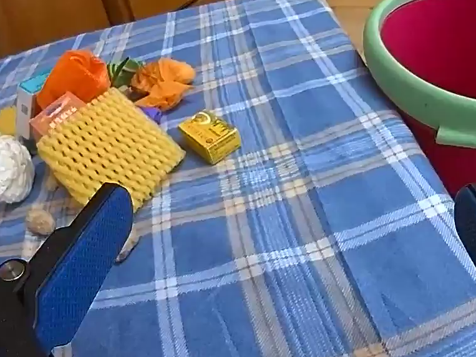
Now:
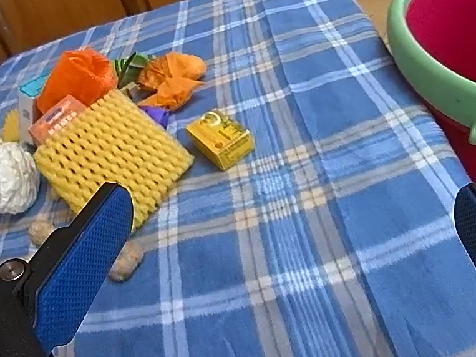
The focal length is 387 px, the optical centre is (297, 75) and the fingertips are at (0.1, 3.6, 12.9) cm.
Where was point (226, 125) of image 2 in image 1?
[216, 123]
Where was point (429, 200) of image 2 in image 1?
[399, 190]
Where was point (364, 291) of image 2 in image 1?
[342, 268]
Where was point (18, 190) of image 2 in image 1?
[16, 180]
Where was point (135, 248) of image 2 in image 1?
[131, 232]
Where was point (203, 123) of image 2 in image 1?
[194, 122]
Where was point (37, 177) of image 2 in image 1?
[33, 170]
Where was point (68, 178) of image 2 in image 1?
[70, 165]
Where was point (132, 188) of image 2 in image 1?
[129, 178]
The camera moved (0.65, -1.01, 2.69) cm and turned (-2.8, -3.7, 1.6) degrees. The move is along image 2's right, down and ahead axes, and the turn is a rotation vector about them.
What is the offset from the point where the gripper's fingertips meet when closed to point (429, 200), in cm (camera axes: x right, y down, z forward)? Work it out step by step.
Match in image 1: (399, 190)
Lens distortion: too large to triangulate
Depth ~ 18.3 cm
Right of the camera ~ 6.8 cm
Down from the camera ~ 6.4 cm
From the fingertips = (right, down, depth) - fingertips = (6.8, 6.4, 18.3) - (0.1, 3.6, 12.9) = (6.7, 2.8, 5.4) cm
Between the fingers? no
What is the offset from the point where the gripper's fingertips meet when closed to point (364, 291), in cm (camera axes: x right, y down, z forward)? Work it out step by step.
Match in image 1: (342, 268)
Lens distortion: too large to triangulate
Depth ~ 15.2 cm
Right of the camera ~ 3.0 cm
Down from the camera ~ 9.7 cm
From the fingertips = (right, down, depth) - fingertips = (3.0, 9.7, 15.2) - (0.1, 3.6, 12.9) = (2.9, 6.1, 2.3) cm
Between the fingers? no
